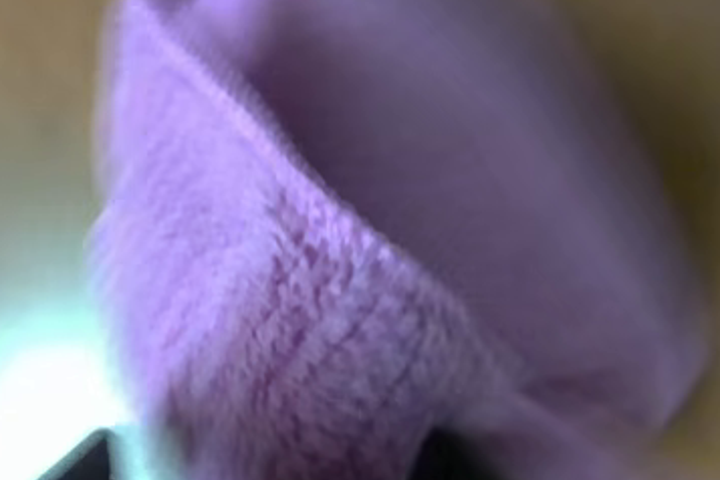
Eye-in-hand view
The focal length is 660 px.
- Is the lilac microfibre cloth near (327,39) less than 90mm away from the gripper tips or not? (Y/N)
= N
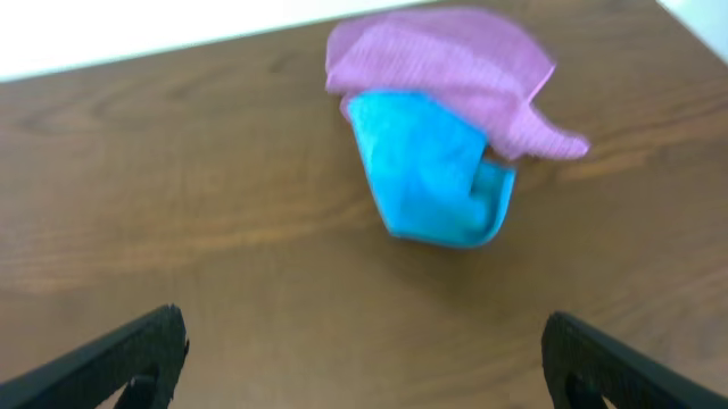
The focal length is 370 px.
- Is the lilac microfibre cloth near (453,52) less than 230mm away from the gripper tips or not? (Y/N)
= N
